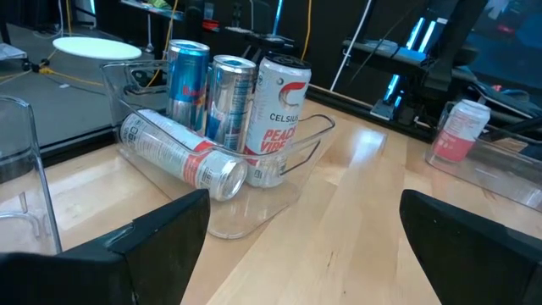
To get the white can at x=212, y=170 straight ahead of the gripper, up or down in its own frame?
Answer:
down
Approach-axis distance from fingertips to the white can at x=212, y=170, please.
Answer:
about 16.9 cm
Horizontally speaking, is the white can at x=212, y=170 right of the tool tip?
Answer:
no
